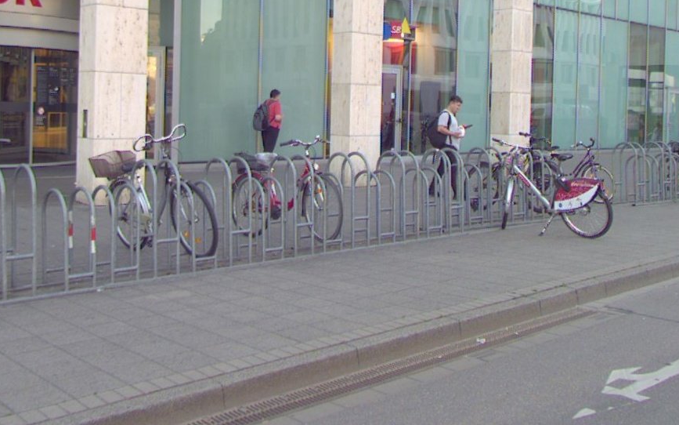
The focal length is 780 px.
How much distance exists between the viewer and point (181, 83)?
1519cm

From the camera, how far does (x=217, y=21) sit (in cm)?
1569

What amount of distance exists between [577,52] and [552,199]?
1755 centimetres

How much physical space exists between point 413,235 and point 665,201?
19.9ft

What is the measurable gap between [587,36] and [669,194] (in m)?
13.8

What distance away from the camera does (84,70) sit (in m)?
10.6

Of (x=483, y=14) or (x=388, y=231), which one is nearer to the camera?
(x=388, y=231)

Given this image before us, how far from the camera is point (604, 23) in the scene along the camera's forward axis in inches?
1051

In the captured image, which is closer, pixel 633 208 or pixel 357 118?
pixel 633 208

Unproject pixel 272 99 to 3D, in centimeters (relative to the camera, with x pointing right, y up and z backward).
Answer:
(-140, 226, -1603)

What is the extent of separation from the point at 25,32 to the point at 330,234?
32.3ft

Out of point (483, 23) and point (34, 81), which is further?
point (483, 23)

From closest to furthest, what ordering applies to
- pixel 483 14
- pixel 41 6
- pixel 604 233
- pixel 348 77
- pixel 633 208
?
pixel 604 233
pixel 633 208
pixel 348 77
pixel 41 6
pixel 483 14

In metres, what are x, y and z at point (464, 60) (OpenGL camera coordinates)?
(3.41, 4.05, -21.59)

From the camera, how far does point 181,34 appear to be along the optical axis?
15.1 metres

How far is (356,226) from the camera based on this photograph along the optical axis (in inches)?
388

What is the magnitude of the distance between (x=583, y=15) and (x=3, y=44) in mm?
18444

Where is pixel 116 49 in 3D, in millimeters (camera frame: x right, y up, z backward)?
(-3170, 2207, -10619)

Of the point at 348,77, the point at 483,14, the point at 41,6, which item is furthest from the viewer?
the point at 483,14

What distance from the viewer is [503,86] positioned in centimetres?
1775

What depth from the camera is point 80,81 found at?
34.9 ft

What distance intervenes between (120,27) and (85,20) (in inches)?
19.9

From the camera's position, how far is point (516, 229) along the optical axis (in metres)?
9.74
